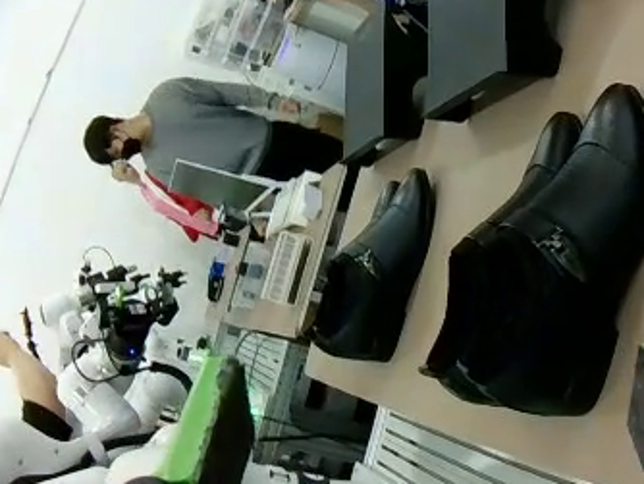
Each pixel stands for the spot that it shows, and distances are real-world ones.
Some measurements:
The distance from the point at 91,429 to the point at 47,132 is 14.0 feet.
The range from the camera to the point at 49,58 is 16.6 feet.
Of the two, the point at 382,91 and the point at 6,107, the farther is the point at 6,107.
The point at 39,87 lies at roughly 16.4 feet from the camera.
The segment joining the point at 39,87 and the point at 382,91 has a length of 15.2 feet.
The estimated distance from the point at 26,303 to the point at 6,107 is 4.8 feet.
Of the two, the point at 91,429 and the point at 47,132, the one nearest the camera is the point at 91,429.
The picture puts the point at 26,303 at a depth of 15.7 feet.
